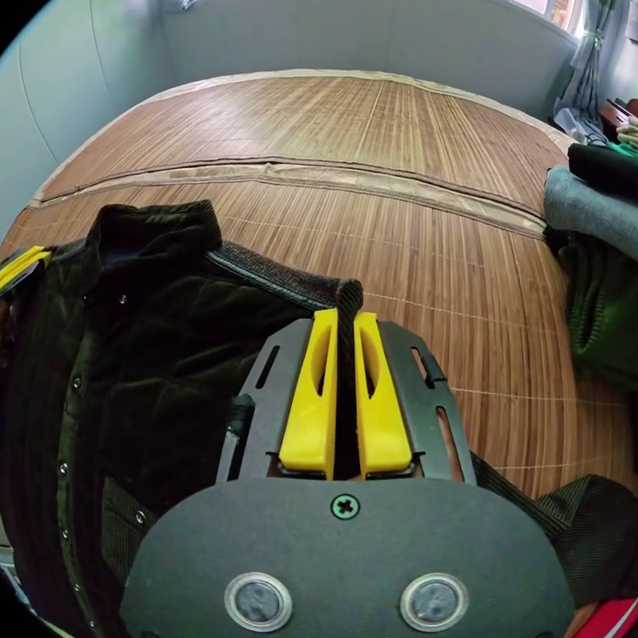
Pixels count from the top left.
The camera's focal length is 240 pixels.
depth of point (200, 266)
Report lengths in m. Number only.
0.205
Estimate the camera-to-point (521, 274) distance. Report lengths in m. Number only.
0.195
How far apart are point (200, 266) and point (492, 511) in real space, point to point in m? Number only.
0.243
